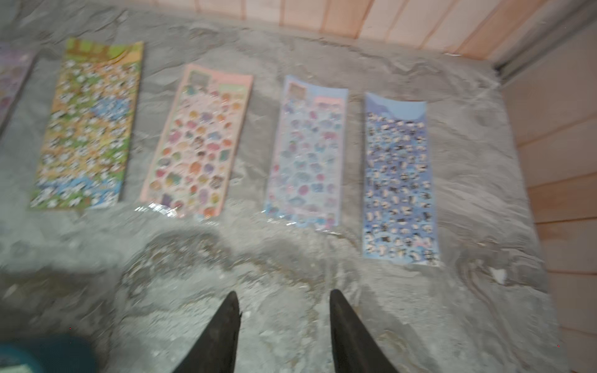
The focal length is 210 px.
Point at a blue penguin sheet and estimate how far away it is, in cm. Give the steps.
Location: (399, 211)
Edges: (400, 262), (403, 101)
Size in pixels = √((403 - 400)² + (262 - 101)²) = 161 px
Physical size ≈ 22.2 cm
Distance from the camera = focal length × physical size / size in pixels = 210 × 22.2 / 161 = 29.0 cm
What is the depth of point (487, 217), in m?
0.284
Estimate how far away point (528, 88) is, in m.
0.347
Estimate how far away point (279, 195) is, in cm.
26.3
